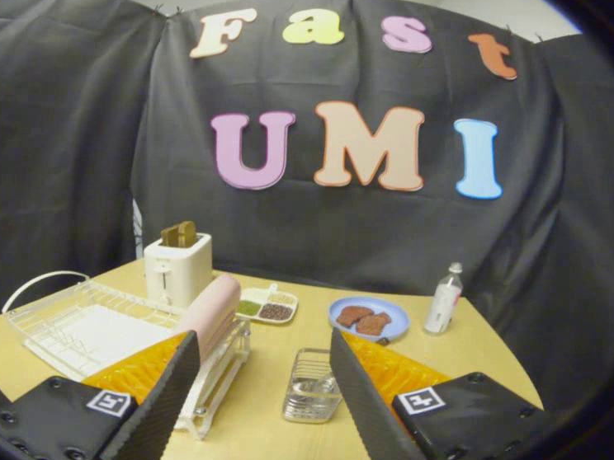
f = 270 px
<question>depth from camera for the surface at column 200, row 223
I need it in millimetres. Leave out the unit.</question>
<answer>978</answer>
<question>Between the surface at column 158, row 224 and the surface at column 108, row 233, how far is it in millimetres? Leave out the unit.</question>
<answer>217</answer>
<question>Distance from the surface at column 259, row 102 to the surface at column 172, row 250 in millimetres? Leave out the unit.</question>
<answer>676</answer>
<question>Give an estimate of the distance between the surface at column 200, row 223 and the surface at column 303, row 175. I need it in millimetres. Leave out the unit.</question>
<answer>447</answer>
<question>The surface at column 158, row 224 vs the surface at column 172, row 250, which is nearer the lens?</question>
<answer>surface at column 172, row 250</answer>
